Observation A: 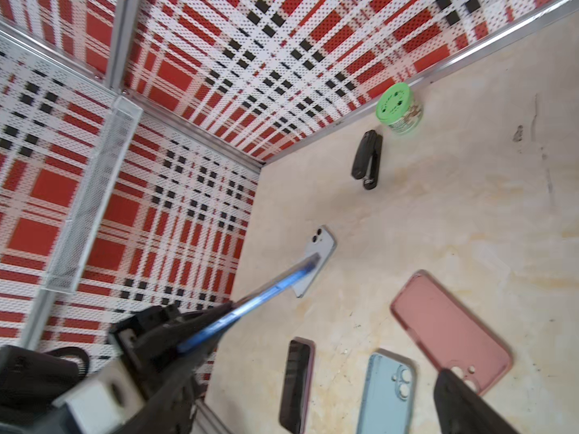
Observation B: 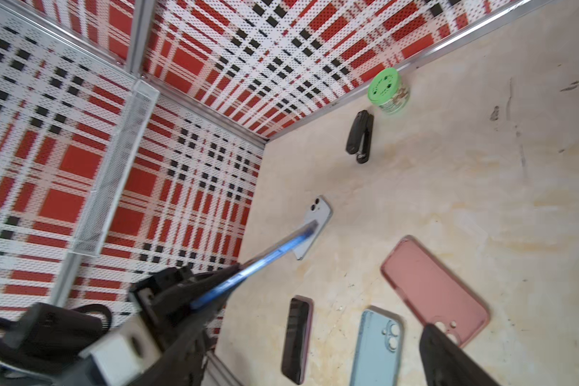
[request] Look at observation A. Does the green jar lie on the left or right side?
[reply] right
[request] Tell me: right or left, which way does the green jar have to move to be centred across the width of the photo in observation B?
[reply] left
